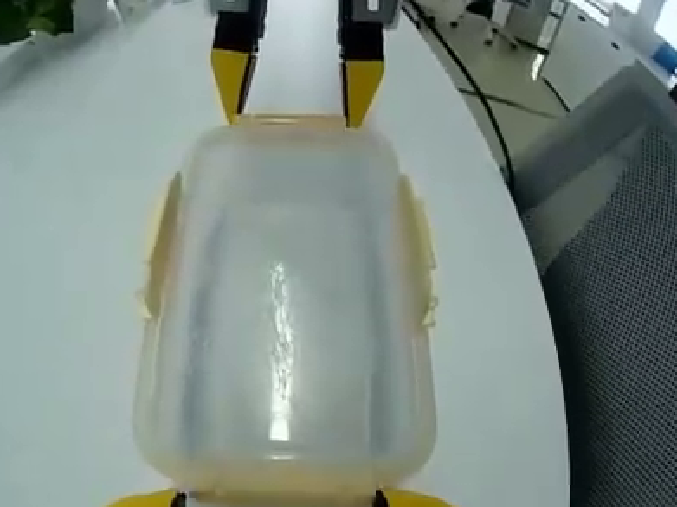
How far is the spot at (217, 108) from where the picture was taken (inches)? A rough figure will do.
12
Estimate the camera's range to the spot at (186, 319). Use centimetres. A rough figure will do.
18
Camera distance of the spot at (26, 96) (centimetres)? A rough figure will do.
34
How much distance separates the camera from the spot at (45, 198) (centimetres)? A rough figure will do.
24
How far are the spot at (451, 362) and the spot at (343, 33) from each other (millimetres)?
194
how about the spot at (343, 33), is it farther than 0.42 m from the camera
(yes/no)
no
